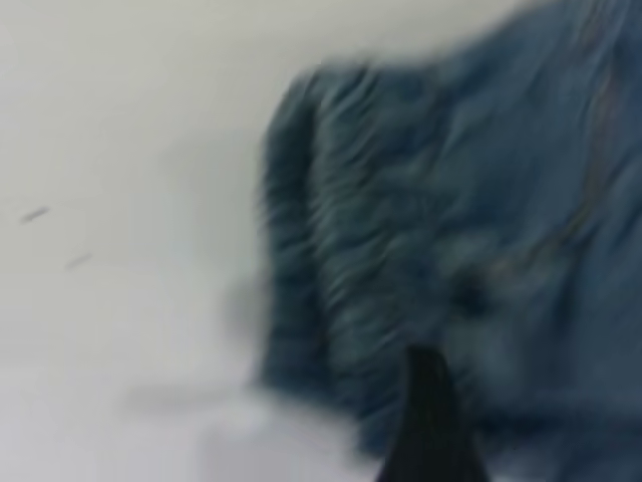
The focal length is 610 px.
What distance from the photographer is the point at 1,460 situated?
0.198 m

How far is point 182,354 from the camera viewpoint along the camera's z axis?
21.5 cm

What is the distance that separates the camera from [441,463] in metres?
0.086

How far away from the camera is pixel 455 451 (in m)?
0.088

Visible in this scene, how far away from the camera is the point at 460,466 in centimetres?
8.5

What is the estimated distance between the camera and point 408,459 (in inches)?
3.40

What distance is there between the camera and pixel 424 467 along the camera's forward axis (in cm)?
8.4

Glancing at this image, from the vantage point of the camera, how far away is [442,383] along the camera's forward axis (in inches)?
4.28

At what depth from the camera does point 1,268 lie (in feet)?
0.722
